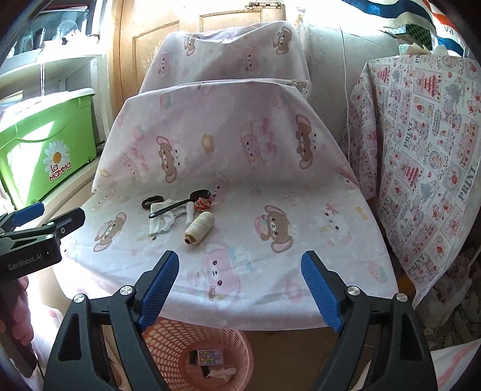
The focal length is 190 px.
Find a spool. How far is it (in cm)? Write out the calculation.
Location: (201, 226)
Endpoints: (186, 243), (212, 213)
Apparent span = √((212 - 186)² + (243 - 213)²) = 40 px
Actual span ≈ 5.3 cm
Depth = focal length · actual span / apparent span = 190 · 5.3 / 40 = 25.2 cm
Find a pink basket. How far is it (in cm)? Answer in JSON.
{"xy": [169, 340], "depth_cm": 35.4}
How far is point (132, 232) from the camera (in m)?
0.251
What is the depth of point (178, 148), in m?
0.328
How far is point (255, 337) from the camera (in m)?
0.458
